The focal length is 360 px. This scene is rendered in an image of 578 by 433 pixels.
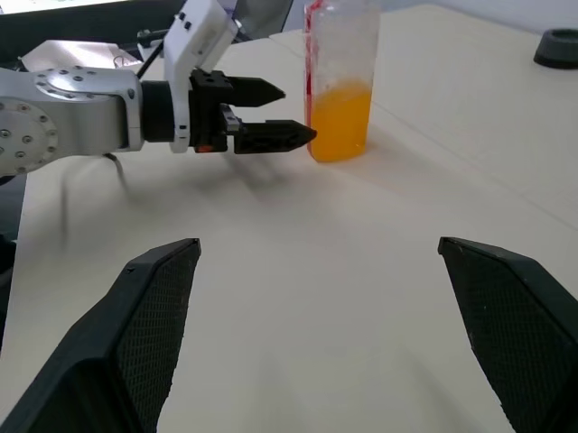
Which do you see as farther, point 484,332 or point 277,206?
point 277,206

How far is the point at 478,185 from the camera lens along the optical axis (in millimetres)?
307

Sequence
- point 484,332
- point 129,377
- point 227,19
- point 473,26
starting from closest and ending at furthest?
point 129,377 < point 484,332 < point 227,19 < point 473,26

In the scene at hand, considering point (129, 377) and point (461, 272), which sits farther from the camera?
point (461, 272)

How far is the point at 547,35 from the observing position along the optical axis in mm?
491

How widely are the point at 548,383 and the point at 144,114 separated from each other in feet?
0.922

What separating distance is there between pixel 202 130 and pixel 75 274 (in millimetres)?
145

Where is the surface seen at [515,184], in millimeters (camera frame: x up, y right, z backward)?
(29, 199, -305)

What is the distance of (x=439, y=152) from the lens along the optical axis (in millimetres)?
349

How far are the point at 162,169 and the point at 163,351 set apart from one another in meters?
0.298

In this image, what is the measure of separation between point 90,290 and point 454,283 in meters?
0.241

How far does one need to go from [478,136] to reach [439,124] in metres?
0.042

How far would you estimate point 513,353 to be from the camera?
2.79 inches

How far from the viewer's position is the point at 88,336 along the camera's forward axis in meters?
0.059

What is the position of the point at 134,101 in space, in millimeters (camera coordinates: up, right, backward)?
(86, -112, -260)

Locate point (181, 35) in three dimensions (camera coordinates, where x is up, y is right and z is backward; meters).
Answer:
(0.130, -0.074, -0.250)

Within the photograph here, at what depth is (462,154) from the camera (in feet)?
1.124

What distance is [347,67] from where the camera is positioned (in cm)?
29.1

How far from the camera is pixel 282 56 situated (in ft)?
1.872

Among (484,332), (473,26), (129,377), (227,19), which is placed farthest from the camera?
(473,26)

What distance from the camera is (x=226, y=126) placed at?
0.886ft

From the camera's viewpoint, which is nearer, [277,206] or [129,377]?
[129,377]

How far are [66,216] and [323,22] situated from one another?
26.6cm
